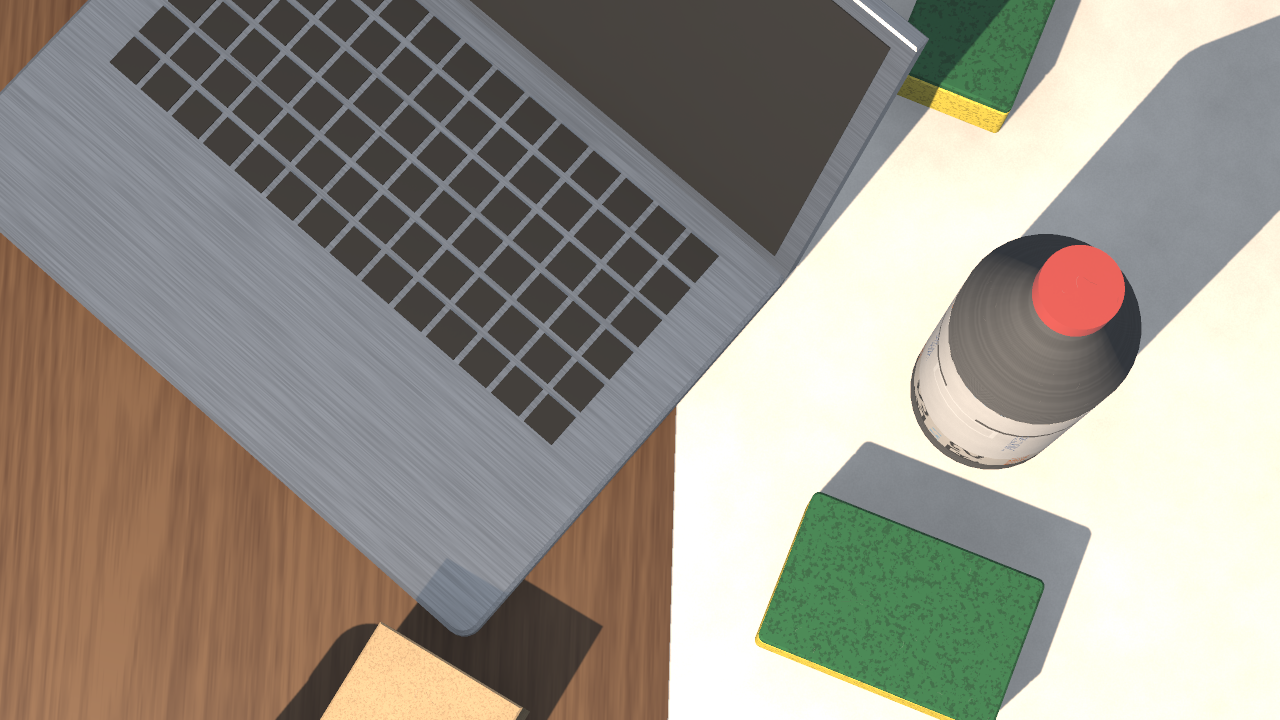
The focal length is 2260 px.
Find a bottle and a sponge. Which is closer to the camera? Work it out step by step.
Bottle: pixel (1025, 351), depth ≈ 81.8 cm
Sponge: pixel (899, 612), depth ≈ 93.9 cm
Depths: 81.8 < 93.9
Answer: bottle
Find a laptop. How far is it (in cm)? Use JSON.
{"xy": [440, 232], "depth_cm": 99.6}
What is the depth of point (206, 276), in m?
0.993
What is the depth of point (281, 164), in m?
1.001
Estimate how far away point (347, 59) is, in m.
1.010
